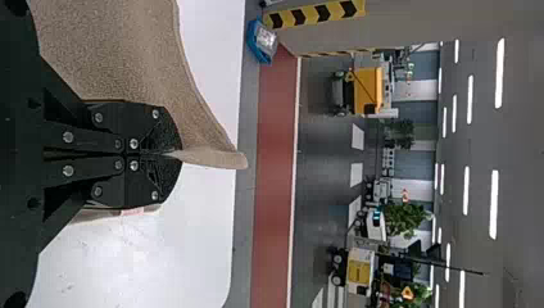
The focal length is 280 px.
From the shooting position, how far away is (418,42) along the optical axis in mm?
2433

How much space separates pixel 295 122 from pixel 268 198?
0.983m

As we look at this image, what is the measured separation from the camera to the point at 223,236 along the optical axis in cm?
46.6

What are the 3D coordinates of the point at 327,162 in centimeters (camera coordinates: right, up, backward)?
(85.9, -15.9, -464.8)

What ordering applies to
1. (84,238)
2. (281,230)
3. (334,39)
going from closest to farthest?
(84,238), (334,39), (281,230)

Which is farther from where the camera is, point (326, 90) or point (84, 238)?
point (326, 90)

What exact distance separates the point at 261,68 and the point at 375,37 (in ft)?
3.322

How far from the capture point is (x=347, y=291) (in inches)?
227.90

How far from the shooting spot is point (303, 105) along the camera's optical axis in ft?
11.367

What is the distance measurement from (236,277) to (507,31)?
9.480 ft

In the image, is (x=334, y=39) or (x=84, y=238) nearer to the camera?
(x=84, y=238)

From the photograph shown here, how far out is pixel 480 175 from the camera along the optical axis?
614.2 cm

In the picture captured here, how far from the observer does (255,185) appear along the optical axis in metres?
2.458

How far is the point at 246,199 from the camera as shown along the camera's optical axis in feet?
7.618

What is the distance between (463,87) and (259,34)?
28.136 feet

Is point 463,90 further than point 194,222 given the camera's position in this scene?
Yes

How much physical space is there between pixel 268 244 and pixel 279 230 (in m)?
0.246

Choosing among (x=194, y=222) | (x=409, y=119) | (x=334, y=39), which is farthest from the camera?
(x=409, y=119)

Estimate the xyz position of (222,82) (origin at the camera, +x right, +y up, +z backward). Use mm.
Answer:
(-87, 114, -454)

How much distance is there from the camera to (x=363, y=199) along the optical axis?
850.6cm

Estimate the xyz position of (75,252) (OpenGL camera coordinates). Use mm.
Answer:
(-183, -90, -251)

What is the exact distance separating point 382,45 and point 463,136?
6849 mm

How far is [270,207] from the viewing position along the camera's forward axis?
275.0 centimetres
